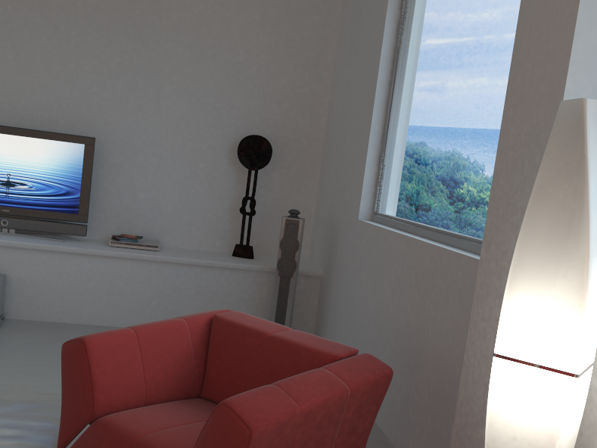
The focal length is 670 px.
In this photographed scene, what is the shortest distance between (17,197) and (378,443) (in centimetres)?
377

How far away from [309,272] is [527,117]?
3.63 m

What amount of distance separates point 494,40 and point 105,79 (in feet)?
12.3

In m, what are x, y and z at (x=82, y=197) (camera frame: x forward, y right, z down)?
(5.86, -1.89, -0.23)

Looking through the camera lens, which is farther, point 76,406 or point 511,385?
point 76,406

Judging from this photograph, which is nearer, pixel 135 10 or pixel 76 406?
pixel 76 406

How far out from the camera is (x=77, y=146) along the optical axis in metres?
5.81

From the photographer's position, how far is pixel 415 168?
4.38 m

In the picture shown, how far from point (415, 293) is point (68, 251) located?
3.07 m

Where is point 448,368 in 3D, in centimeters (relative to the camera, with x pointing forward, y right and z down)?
(327, 73, 71)

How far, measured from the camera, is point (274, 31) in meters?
6.28

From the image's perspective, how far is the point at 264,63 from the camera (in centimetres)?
629

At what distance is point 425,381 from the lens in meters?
3.52

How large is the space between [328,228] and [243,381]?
2983mm

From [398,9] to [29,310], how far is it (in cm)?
378

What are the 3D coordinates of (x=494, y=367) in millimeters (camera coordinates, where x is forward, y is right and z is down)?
(1882, 552, 404)

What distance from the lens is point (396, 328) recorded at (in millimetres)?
4013

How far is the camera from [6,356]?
14.9 ft

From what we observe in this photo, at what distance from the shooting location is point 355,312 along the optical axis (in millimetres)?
4862

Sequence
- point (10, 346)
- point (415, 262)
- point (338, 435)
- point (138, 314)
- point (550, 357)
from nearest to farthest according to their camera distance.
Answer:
point (550, 357) → point (338, 435) → point (415, 262) → point (10, 346) → point (138, 314)

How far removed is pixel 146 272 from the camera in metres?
5.68

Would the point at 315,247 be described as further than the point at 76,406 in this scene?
Yes

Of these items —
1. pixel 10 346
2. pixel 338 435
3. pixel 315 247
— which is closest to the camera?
pixel 338 435
